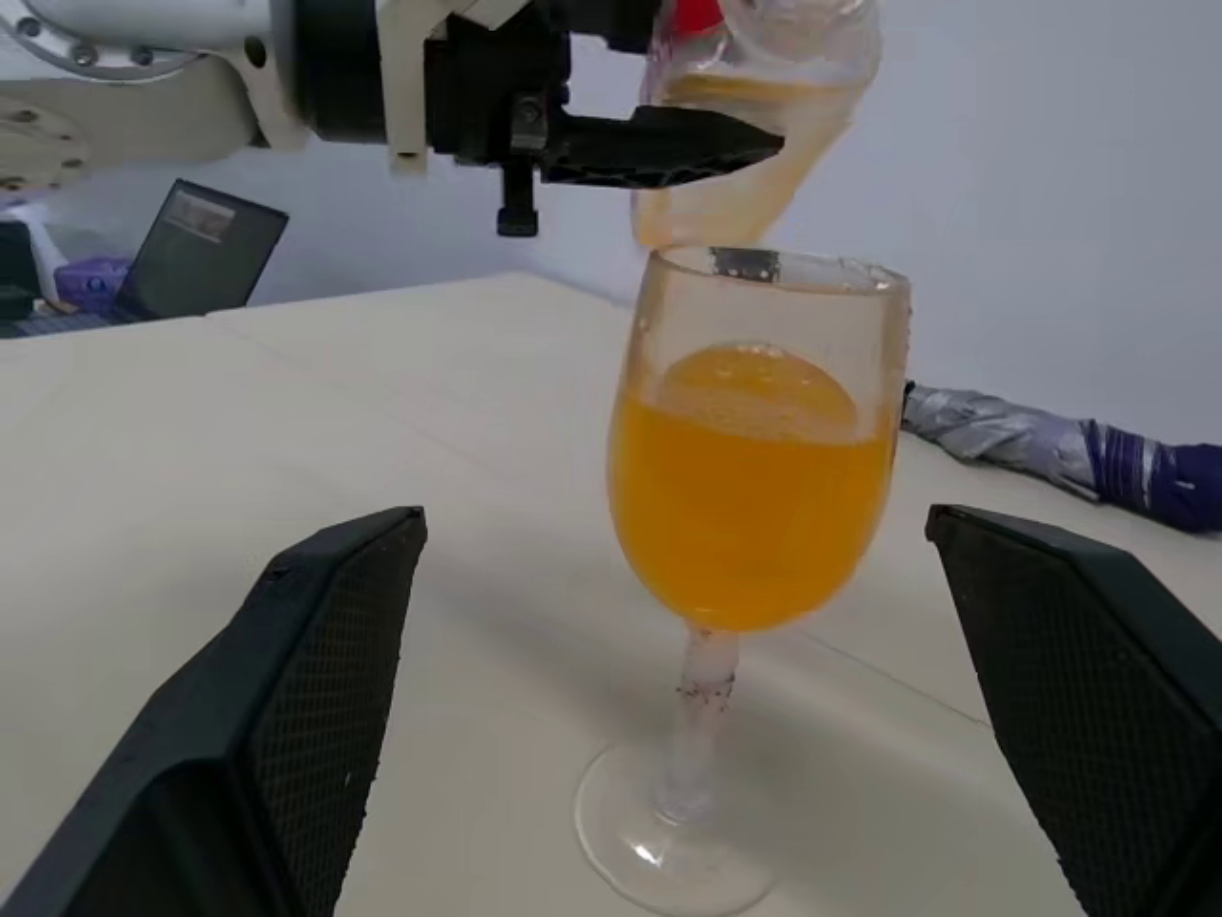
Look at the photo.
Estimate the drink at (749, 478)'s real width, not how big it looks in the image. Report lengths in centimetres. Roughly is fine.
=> 7 centimetres wide.
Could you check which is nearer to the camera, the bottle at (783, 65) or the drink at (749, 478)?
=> That's the drink.
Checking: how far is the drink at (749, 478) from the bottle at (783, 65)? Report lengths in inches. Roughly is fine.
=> Best guess: 5 inches.
